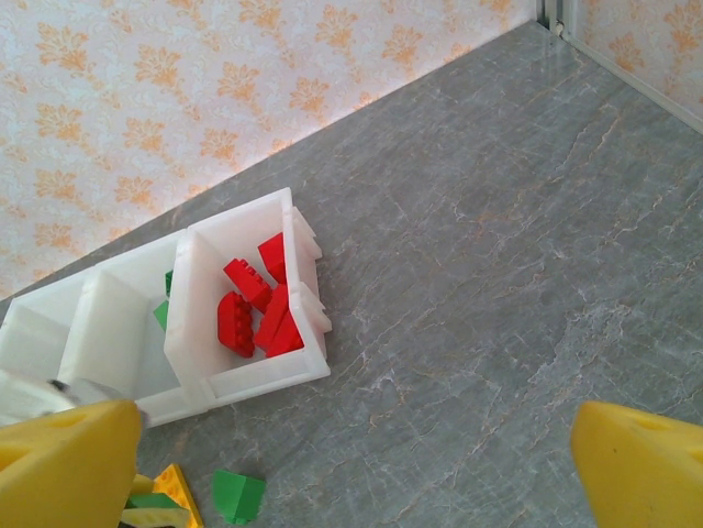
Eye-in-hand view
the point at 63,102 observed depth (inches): 20
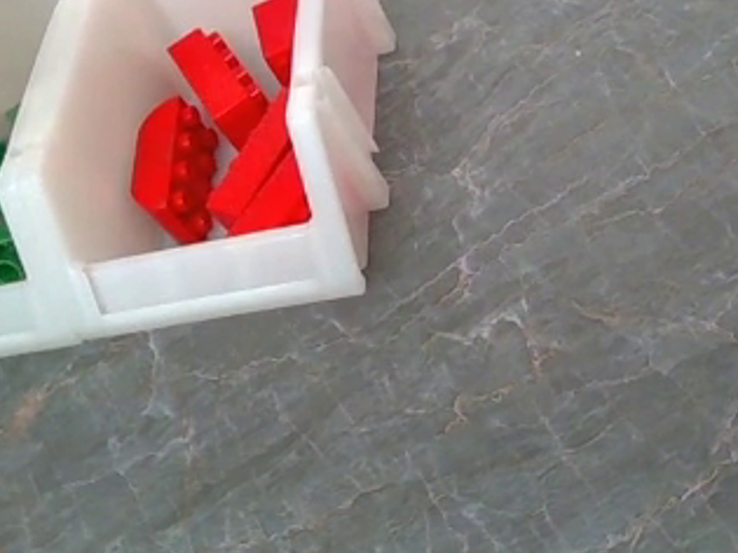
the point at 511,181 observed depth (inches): 14
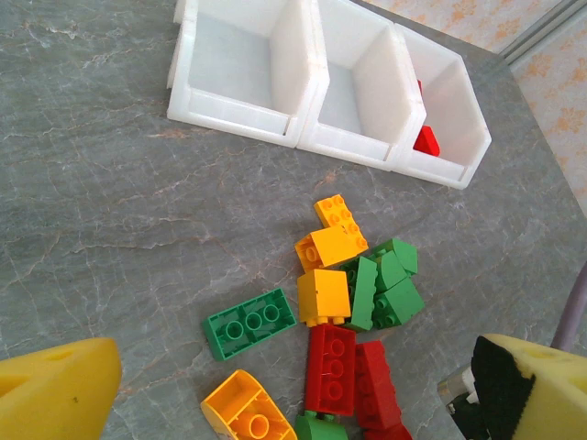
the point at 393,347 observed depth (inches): 13
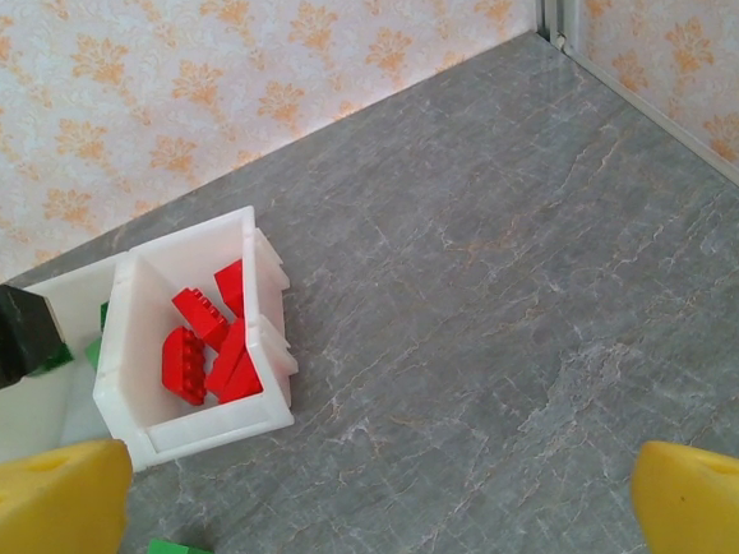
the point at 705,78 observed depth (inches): 17
